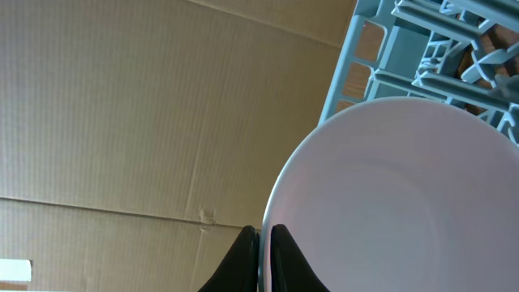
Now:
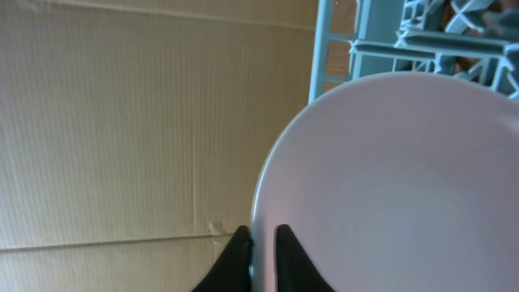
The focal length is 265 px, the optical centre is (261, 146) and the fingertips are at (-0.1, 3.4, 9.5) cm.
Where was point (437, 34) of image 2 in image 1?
[451, 80]
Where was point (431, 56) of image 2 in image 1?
[442, 97]
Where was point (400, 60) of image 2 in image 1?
[413, 94]
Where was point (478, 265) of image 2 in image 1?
out of view
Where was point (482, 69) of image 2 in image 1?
[487, 118]
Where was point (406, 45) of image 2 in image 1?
[423, 84]
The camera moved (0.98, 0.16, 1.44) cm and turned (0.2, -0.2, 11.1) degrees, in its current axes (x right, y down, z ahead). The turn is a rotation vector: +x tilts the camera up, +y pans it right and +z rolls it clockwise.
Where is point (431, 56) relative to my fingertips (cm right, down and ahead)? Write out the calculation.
Same point in image 1: (442, 97)
Lens distortion: small
Corrected for the turn = (442, 97) rotated by (-0.2, 0.2, -11.1) degrees = (430, 64)
Parallax in y = 64 - 56 = 8 px, too small to triangulate
Depth by eye ~ 22.1 cm
Right of the camera ~ 14.3 cm
Down from the camera ~ -7.6 cm
From the fingertips = (right, down, depth) - fingertips = (14.3, -7.6, 22.1) - (-0.1, 3.4, 9.5) = (14.4, -11.0, 12.6) cm
Would the fingertips close on that exact spot? no
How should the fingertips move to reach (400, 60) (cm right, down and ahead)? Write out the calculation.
Same point in image 1: (413, 94)
Lens distortion: small
Corrected for the turn = (413, 94) rotated by (-0.2, 0.2, -11.1) degrees = (401, 66)
Parallax in y = 66 - 60 = 6 px, too small to triangulate
Depth by eye ~ 26.1 cm
Right of the camera ~ 13.8 cm
Down from the camera ~ -8.6 cm
From the fingertips = (right, down, depth) - fingertips = (13.8, -8.6, 26.1) - (-0.1, 3.4, 9.5) = (13.9, -12.0, 16.6) cm
Would the fingertips close on that exact spot? no
